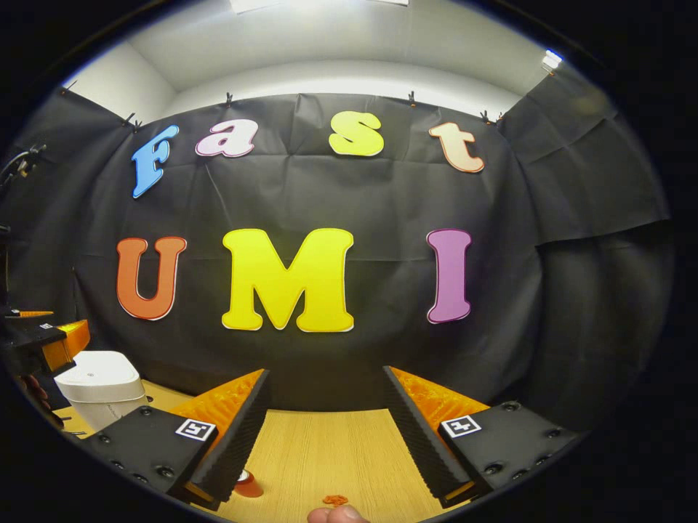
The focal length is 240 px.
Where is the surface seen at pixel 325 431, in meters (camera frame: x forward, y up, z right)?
(0.513, -0.575, -0.055)

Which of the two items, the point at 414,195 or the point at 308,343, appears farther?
the point at 414,195

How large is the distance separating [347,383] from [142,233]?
2.855 ft

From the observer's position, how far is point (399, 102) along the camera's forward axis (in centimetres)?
81.4

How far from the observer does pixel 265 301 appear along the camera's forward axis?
23.04 inches

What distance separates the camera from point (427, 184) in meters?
0.724

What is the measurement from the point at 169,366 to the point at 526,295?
129.6 cm

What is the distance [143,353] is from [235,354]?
1.196ft

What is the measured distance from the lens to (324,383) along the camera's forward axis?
60.1 centimetres

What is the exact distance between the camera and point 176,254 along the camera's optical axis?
559 mm

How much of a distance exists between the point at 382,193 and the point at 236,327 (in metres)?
0.624

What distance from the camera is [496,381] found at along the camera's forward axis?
2.160ft

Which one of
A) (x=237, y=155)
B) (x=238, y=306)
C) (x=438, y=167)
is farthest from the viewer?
(x=438, y=167)

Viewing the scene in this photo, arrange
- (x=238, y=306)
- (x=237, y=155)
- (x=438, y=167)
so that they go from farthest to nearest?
(x=438, y=167)
(x=237, y=155)
(x=238, y=306)

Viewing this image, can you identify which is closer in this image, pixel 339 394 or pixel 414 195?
pixel 339 394

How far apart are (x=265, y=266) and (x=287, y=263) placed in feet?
0.207

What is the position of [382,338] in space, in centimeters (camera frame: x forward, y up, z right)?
(61.6, -24.5, 9.6)

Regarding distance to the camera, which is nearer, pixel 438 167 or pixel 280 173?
pixel 280 173

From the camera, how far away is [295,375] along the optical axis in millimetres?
585

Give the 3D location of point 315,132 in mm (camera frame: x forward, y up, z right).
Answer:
(713, 529, -109)

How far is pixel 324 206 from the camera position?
2.153 feet

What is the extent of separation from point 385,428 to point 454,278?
575 millimetres

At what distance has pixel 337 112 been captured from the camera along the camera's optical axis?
2.451 feet
